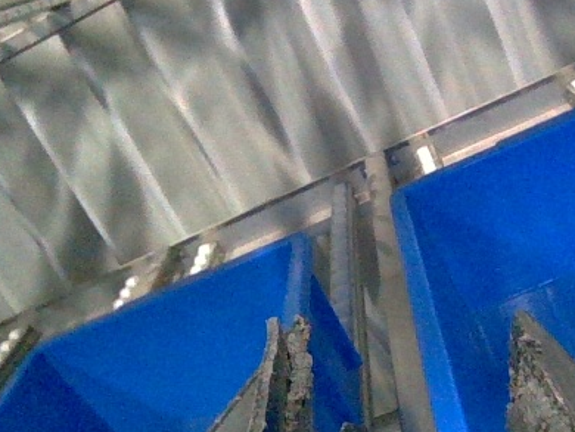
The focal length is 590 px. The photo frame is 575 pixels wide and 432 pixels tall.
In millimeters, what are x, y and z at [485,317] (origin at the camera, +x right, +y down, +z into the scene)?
(215, 111, 618)

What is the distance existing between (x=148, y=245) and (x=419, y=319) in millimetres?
1127

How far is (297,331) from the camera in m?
0.09

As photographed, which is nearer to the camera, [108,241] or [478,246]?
[478,246]

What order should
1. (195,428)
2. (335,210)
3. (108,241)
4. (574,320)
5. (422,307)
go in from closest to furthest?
(422,307) < (574,320) < (195,428) < (335,210) < (108,241)

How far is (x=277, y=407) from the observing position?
0.08 m

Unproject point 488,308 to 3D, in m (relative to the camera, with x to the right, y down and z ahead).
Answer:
(0.221, 0.102, 0.625)

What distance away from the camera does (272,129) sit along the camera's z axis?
1.31m

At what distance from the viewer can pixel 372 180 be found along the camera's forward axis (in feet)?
3.64

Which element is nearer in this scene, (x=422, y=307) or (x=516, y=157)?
(x=422, y=307)

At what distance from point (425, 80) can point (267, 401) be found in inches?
48.20

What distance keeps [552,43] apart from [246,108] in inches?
26.03

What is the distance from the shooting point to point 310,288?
1.845 feet

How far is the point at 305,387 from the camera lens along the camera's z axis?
0.288ft

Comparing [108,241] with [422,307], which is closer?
[422,307]

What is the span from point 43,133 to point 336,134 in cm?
65.8

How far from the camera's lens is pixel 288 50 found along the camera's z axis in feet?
4.08

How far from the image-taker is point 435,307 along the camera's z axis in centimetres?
41.3

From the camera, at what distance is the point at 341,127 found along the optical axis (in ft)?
4.22

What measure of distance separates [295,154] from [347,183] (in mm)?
143

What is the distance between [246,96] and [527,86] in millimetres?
601

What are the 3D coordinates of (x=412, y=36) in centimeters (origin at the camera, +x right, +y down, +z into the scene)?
(26.0, -37.5, 119.6)

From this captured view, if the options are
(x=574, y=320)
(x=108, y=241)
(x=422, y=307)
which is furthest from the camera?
(x=108, y=241)
